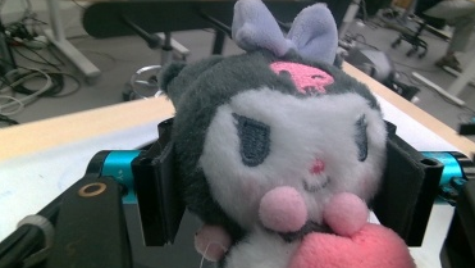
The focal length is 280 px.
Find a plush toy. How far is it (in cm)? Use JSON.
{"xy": [279, 127], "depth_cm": 7.1}
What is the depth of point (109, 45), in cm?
173.6
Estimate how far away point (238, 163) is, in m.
0.07
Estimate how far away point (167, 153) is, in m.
0.08
